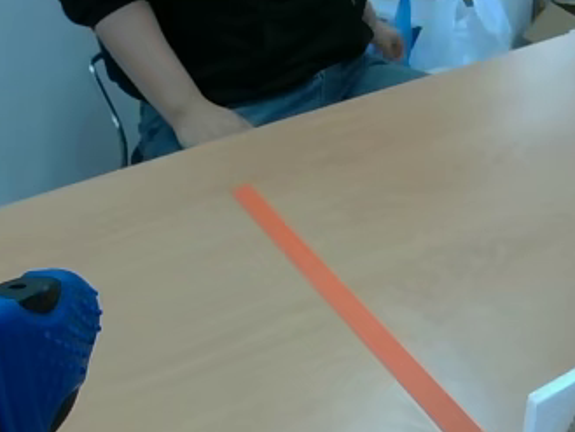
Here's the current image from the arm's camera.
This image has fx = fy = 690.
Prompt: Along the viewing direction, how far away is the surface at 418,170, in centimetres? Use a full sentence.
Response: The distance from the camera to the surface at 418,170 is 61.5 cm.

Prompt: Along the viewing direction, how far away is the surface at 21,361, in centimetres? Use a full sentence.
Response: From where the picture was taken, the surface at 21,361 is about 9.5 cm away.

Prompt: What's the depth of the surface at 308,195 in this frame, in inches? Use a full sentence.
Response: The camera is separated from the surface at 308,195 by 23.4 in.

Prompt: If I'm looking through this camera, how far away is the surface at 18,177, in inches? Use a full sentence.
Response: The distance between the lens and the surface at 18,177 is 41.5 in.

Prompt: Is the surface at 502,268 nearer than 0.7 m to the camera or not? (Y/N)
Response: Y

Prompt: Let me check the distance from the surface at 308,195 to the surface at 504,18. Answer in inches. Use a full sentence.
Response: The straight-line distance between the surface at 308,195 and the surface at 504,18 is 66.9 in.

